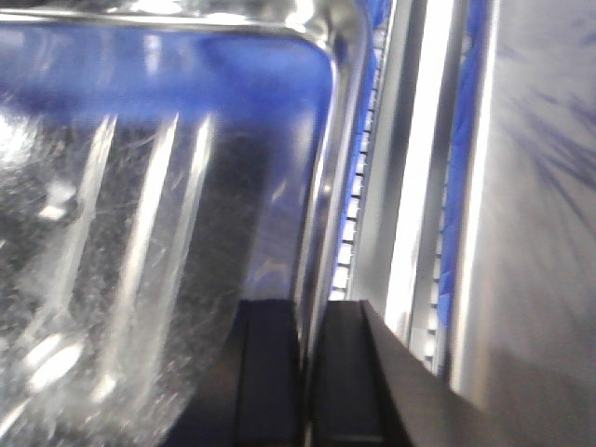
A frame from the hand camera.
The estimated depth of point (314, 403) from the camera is 8.7 centimetres.
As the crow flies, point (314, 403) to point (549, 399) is 14.0 centimetres.
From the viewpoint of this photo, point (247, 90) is 25.5 centimetres away.
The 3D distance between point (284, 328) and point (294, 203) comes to 14.7 centimetres.
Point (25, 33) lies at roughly 25.3 centimetres from the camera.
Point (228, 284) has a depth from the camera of 22.7 centimetres.
